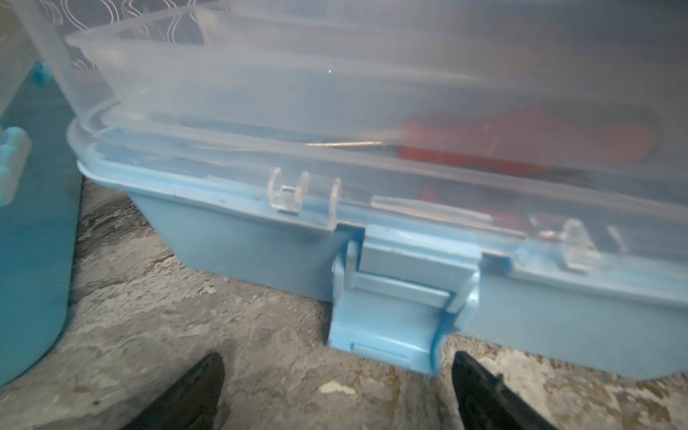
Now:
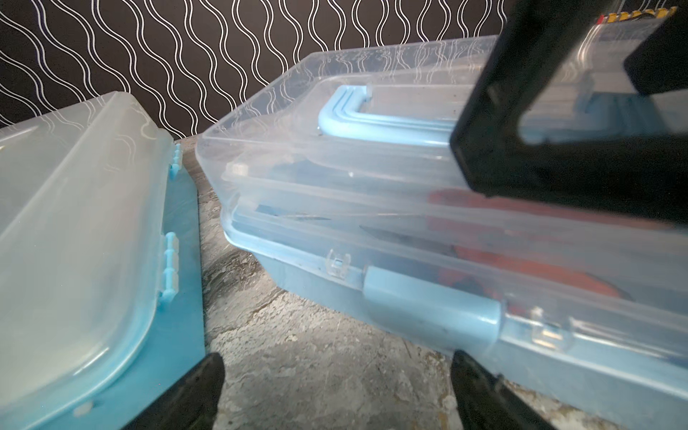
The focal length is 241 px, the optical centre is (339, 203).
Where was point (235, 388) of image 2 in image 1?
[111, 356]
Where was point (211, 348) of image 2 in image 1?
[79, 308]
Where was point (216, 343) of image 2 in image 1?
[89, 300]
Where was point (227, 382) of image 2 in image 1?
[100, 349]
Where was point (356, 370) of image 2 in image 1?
[292, 320]
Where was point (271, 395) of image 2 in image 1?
[169, 360]
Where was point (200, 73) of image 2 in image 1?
out of view
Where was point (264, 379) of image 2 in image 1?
[161, 341]
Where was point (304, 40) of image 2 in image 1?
out of view
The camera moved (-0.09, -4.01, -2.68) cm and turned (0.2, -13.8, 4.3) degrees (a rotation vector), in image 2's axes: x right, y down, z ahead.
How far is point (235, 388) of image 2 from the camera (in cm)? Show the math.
Same point in image 1: (111, 356)
Lens distortion: small, but non-square pixels can throw off triangulation
Depth by eye ≈ 15.4 cm
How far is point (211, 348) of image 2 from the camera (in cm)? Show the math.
Same point in image 1: (79, 308)
Lens distortion: small, but non-square pixels can throw off triangulation
Depth by eye ≈ 17.4 cm
